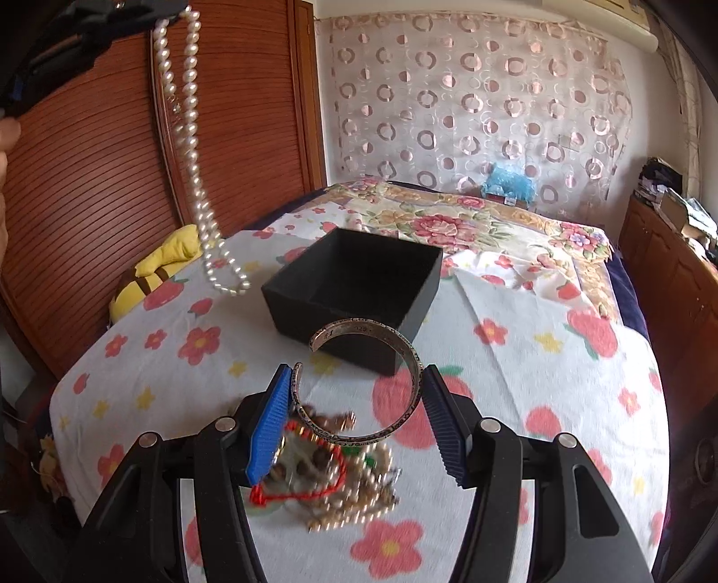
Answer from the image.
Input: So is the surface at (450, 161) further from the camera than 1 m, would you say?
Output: Yes.
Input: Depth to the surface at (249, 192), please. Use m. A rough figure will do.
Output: 1.0 m.
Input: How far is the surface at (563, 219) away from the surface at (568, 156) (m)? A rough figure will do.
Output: 0.5 m.
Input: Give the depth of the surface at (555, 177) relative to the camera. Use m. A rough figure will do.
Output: 1.4 m.
